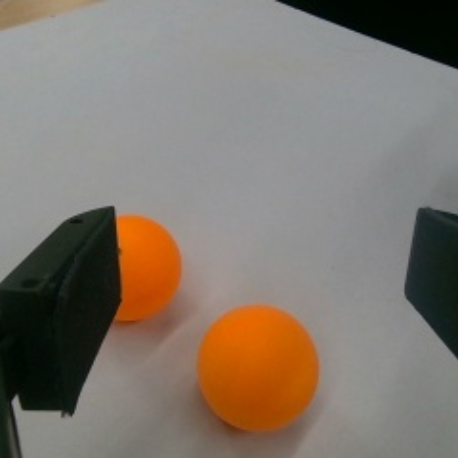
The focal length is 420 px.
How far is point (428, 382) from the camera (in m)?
0.163
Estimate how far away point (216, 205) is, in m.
0.216
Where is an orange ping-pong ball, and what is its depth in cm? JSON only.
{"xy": [258, 363], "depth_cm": 12.2}
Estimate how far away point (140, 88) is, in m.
0.283
